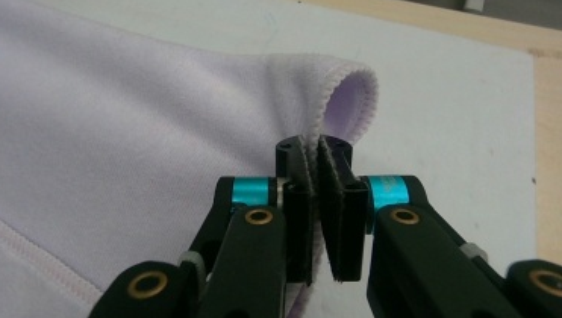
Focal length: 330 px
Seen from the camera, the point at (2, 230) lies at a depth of 0.175 metres.
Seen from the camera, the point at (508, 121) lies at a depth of 0.215 metres.
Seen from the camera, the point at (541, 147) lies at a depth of 0.205 metres.
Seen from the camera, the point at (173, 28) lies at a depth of 0.282 metres.
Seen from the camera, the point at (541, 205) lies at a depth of 0.182 metres.
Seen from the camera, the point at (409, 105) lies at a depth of 0.225 metres.
